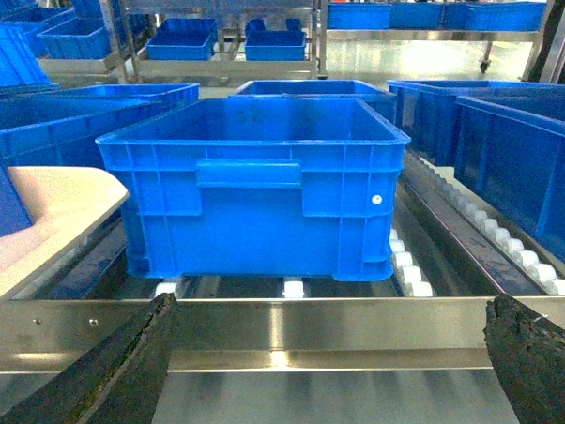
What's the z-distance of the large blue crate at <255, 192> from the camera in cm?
39.3
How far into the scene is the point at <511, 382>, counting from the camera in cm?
8.5
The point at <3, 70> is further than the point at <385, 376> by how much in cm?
31.5
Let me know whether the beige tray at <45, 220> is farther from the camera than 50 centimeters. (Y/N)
N
